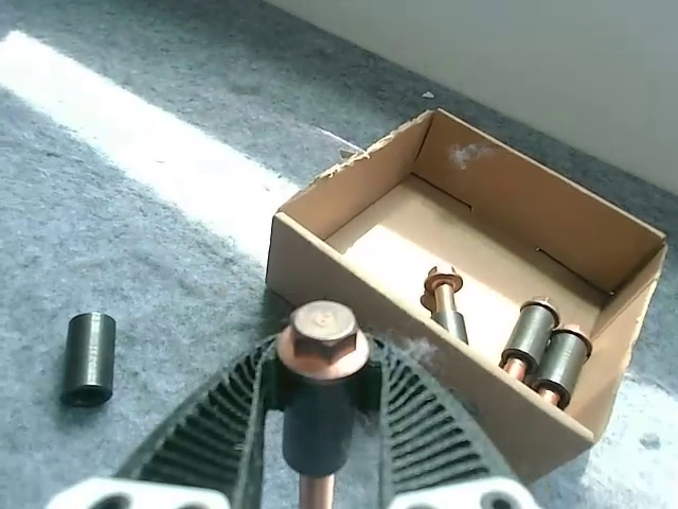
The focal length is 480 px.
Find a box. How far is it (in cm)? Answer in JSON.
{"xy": [350, 278], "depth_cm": 20.0}
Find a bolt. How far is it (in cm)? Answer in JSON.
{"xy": [323, 337], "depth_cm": 10.5}
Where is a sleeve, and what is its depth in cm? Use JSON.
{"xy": [316, 429], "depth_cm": 11.4}
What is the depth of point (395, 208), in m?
0.311
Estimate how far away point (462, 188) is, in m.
0.320
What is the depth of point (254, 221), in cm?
27.8
